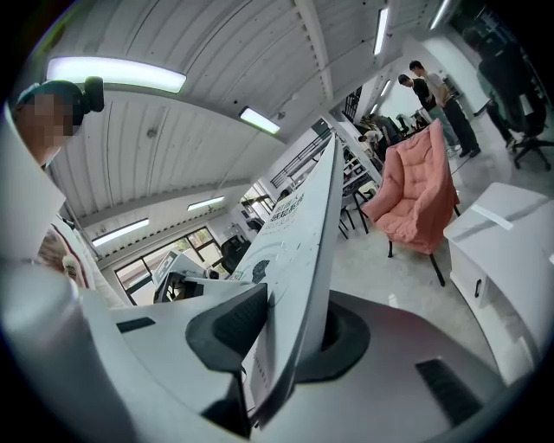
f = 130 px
The camera depth at the spot at (209, 142) is 6.7 ft.
The depth of the spot at (324, 144) is 10.2 ft.
Between the spot at (181, 131) and the spot at (381, 286), the one more in the foreground is the spot at (381, 286).
Checking the spot at (337, 129) against the spot at (202, 147), the one with less depth is the spot at (202, 147).
The range from the camera to the spot at (203, 169) is 8.5 ft.
The Euclidean distance from the spot at (337, 129) to the spot at (181, 131) measures 11.9 ft.
The 3D distance between the spot at (209, 142) and the spot at (324, 144) comes to 9.1 ft.
